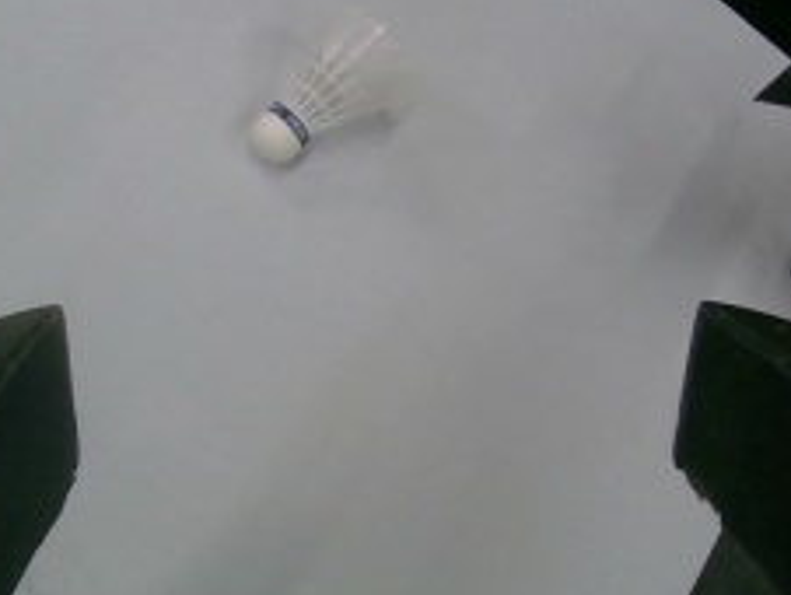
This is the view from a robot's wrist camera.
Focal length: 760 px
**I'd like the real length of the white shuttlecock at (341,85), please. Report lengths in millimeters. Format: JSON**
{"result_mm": 81}

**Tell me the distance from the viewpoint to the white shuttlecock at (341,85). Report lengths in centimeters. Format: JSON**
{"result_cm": 36.4}

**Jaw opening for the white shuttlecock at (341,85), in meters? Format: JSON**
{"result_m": 0.037}

